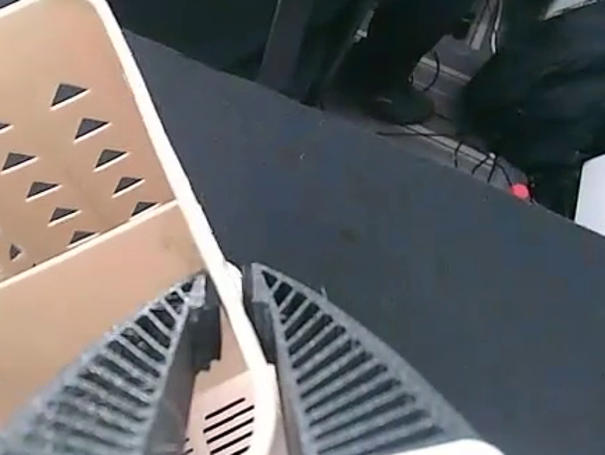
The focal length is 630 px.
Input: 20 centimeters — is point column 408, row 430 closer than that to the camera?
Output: Yes
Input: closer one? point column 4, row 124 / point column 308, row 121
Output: Point column 4, row 124
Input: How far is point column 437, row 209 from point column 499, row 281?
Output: About 5.1 centimeters
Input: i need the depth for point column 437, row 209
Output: About 36.3 centimeters
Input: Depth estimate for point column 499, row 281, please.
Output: About 34.9 centimeters
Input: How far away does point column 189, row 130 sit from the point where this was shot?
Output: About 35.2 centimeters
